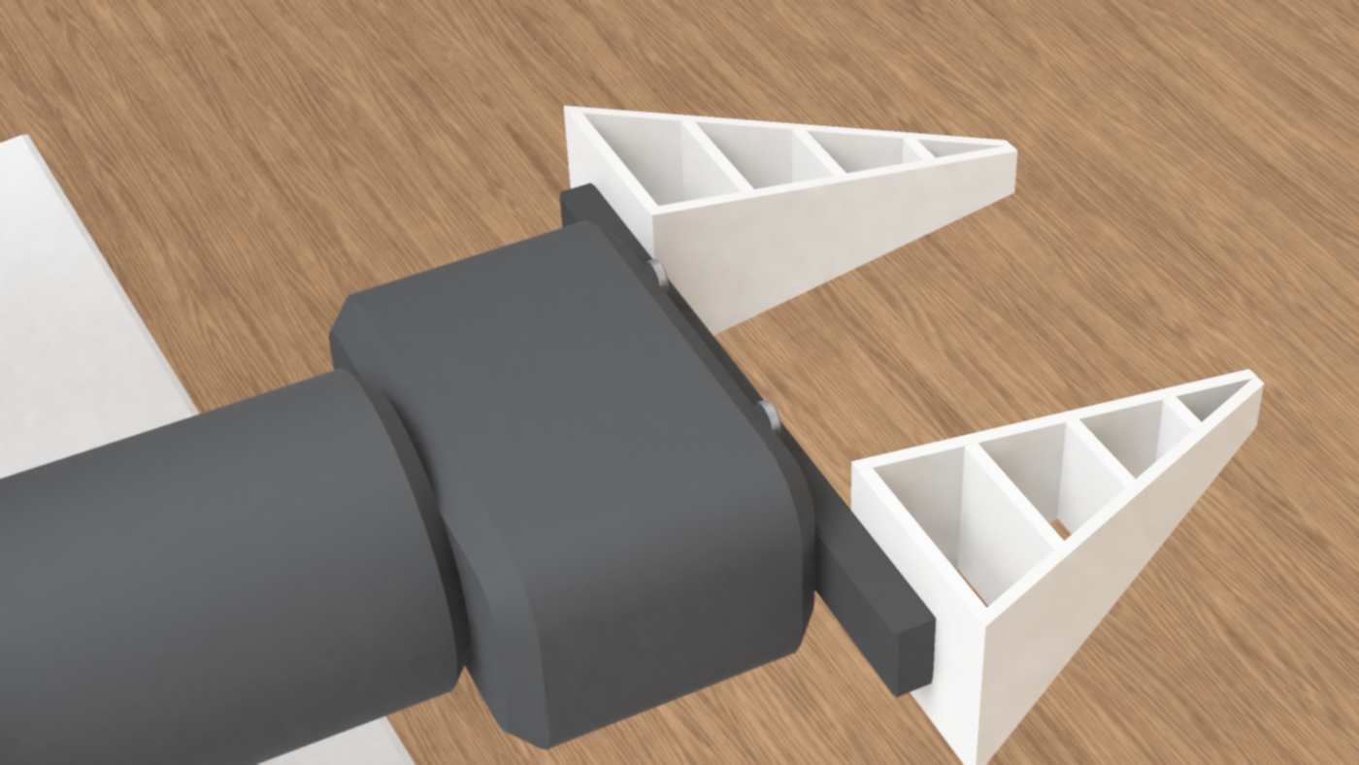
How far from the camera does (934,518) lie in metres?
0.300

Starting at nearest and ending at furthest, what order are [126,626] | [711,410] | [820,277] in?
[126,626] < [711,410] < [820,277]

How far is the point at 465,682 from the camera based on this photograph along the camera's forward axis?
1566mm

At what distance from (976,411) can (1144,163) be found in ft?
1.043

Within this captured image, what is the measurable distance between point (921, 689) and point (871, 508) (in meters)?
0.025

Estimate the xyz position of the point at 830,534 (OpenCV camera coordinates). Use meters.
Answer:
(0.019, 0.019, 0.291)

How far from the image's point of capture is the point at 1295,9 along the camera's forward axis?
2029 mm

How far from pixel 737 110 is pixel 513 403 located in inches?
66.56

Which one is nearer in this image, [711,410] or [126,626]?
[126,626]

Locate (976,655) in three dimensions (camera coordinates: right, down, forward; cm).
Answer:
(3.5, 3.3, 27.2)

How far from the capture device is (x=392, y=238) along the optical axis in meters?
1.874

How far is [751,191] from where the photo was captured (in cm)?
33.8

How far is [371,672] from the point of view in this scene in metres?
0.283

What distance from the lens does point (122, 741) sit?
27.2 cm

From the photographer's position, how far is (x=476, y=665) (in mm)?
295

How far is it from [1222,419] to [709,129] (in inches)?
3.74

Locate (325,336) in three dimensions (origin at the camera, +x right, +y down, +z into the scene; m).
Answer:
(-0.279, -0.036, 1.800)

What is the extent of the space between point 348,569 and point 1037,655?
3.39 inches

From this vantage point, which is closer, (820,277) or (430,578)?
(430,578)

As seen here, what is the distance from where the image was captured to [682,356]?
300 mm

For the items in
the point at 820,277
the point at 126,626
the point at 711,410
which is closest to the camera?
the point at 126,626

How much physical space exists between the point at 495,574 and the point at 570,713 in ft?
0.074
